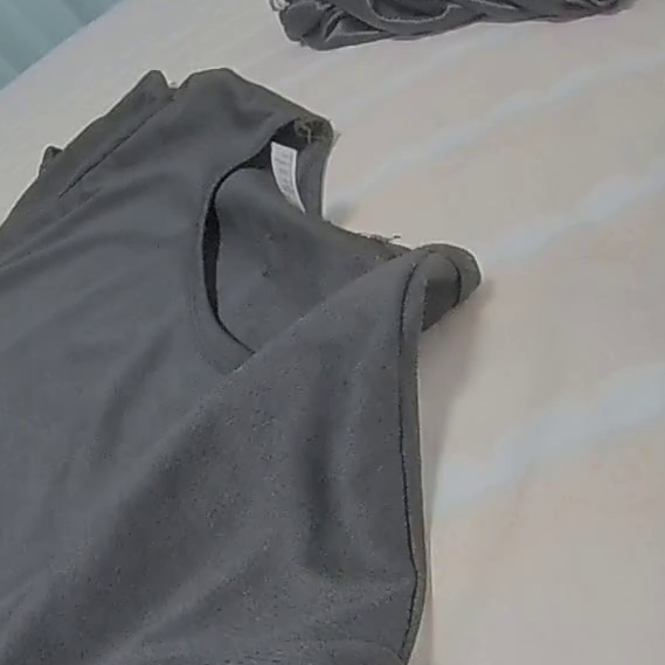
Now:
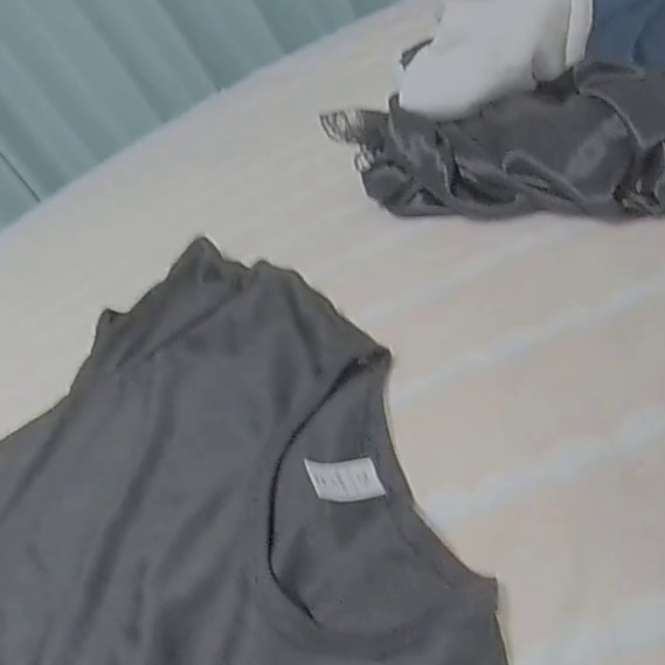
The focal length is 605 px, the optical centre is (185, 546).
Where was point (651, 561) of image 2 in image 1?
[641, 327]
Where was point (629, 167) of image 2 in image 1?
out of view
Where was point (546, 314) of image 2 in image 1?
[488, 106]
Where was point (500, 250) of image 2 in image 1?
[433, 59]
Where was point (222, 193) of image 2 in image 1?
[140, 66]
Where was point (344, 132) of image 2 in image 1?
out of view
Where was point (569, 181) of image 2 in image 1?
out of view
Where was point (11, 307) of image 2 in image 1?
out of view
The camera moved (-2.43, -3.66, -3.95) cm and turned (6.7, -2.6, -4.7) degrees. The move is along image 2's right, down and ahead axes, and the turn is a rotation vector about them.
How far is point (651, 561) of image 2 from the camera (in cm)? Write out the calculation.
In image 1: (641, 327)
Lens distortion: too large to triangulate
Estimated depth ≈ 16.9 cm
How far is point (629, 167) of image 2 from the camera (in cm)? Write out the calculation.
In image 1: out of view, so can't triangulate
Estimated depth ≈ 24.9 cm
